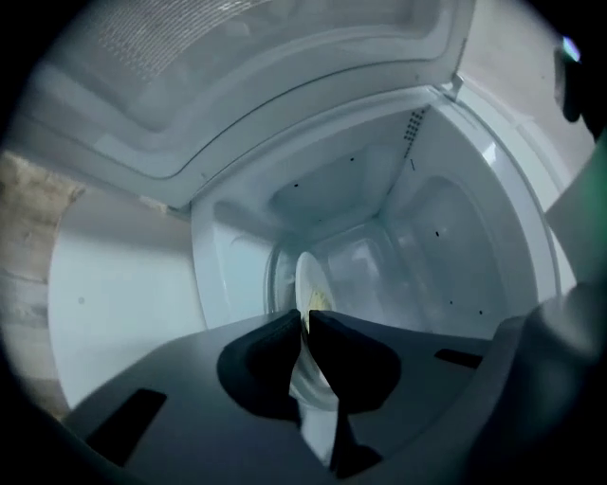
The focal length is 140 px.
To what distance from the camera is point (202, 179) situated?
0.245ft

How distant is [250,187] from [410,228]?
0.749ft

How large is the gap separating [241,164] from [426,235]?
22.7cm

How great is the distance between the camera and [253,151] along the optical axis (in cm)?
7.2

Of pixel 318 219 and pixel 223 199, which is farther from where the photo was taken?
pixel 318 219

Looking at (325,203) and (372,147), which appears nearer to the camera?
(372,147)

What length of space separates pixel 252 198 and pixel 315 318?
0.102 metres

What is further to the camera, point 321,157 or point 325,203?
point 325,203

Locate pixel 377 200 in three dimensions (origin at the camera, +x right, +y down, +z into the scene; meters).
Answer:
(0.118, -0.069, 0.216)

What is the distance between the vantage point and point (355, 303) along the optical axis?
0.948ft

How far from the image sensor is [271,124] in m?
0.061

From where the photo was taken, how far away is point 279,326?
7.5 cm

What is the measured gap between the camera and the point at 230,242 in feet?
0.342

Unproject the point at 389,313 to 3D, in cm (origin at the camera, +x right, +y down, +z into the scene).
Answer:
(17.6, 15.0, 25.7)

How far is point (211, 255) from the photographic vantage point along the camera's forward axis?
89mm

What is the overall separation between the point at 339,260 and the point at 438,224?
0.671 ft

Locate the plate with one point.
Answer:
(305, 280)

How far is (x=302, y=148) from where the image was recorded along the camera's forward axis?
0.081 meters
